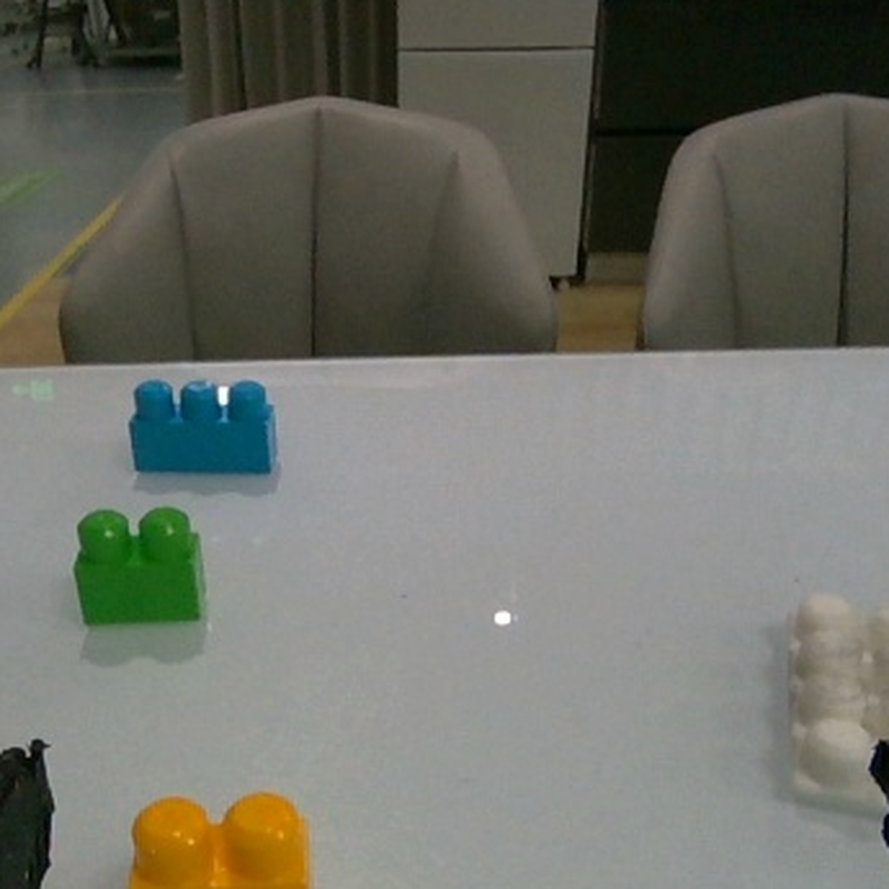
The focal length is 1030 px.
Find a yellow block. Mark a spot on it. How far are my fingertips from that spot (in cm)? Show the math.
Where the fingertips would meet: at (435, 732), depth ≈ 10.2 cm
Yellow block: at (225, 874), depth ≈ 35.7 cm
Ahead = object depth - fingertip depth = 35.7 - 10.2 = 25.5 cm
Right of the fingertips ≈ -5.1 cm
Down from the fingertips ≈ 10.4 cm
Total distance = √(ahead² + right² + down²) = √(25.5² + (-5.1)² + 10.4²) = 28.0 cm
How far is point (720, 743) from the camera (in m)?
0.47
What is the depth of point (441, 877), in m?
0.41
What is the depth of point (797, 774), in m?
0.45
